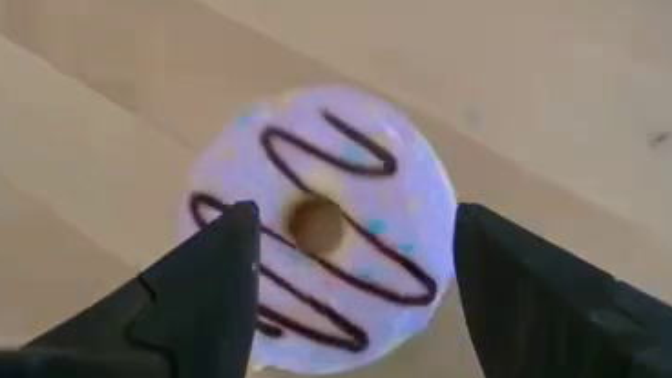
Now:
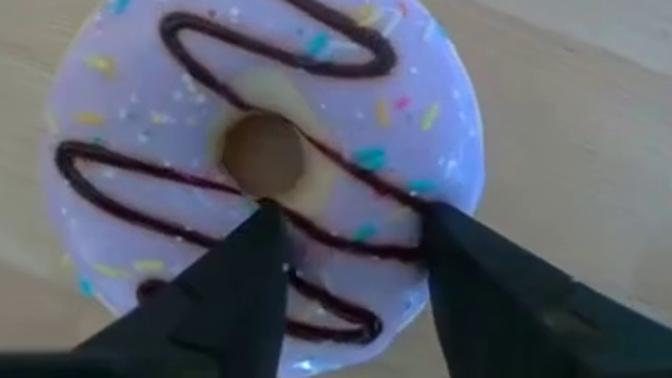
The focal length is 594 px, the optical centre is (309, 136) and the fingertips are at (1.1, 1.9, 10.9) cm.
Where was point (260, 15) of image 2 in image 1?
[320, 133]
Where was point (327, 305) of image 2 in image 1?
[333, 320]
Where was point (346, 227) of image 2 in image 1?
[354, 268]
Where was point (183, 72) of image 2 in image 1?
[270, 162]
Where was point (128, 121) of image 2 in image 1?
[234, 186]
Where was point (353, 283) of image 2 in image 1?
[352, 307]
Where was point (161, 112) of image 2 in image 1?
[254, 184]
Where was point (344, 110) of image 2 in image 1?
[363, 195]
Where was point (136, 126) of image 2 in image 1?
[238, 191]
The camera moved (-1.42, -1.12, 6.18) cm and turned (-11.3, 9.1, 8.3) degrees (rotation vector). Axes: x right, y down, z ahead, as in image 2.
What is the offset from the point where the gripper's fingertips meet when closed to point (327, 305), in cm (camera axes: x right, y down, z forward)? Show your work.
Match in image 1: (333, 320)
Lens distortion: small
Corrected for the turn = (333, 320) rotated by (11.3, -9.1, -8.3) degrees = (256, 200)
Shift in y = 200 - 305 = -105 px
Pixels from centre = 200 - 136 = 64 px
Depth = (focal length · move down - pixels from centre · move ahead) / shift = (594 · (-1.12) - 64 · 6.18) / (-105) = (-665.28 - 395.52) / (-105) = -1060.8 / (-105) = 10.1 cm
Right of the camera = (x - centre x) · depth / focal length = (327 - 309) · 10.1 / 594 = 0.3 cm
Down from the camera = (y - centre y) · depth / focal length = (305 - 136) · 10.1 / 594 = 2.9 cm
From the fingertips = (right, down, depth) - fingertips = (0.3, 2.9, 10.1) - (1.1, 1.9, 10.9) = (-0.8, 1.0, -0.8) cm
Is that point where the fingertips would close? yes
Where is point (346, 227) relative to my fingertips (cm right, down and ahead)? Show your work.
Match in image 1: (354, 268)
Lens distortion: small
Corrected for the turn = (354, 268) rotated by (11.3, -9.1, -8.3) degrees = (269, 148)
Shift in y = 148 - 227 = -79 px
Pixels from centre = 148 - 136 = 12 px
Depth = (focal length · move down - pixels from centre · move ahead) / shift = (594 · (-1.12) - 12 · 6.18) / (-79) = (-665.28 - 74.16) / (-79) = -739.44 / (-79) = 9.4 cm
Right of the camera = (x - centre x) · depth / focal length = (346 - 309) · 9.4 / 594 = 0.6 cm
Down from the camera = (y - centre y) · depth / focal length = (227 - 136) · 9.4 / 594 = 1.4 cm
From the fingertips = (right, down, depth) - fingertips = (0.6, 1.4, 9.4) - (1.1, 1.9, 10.9) = (-0.5, -0.5, -1.5) cm
Is that point where the fingertips would close? yes
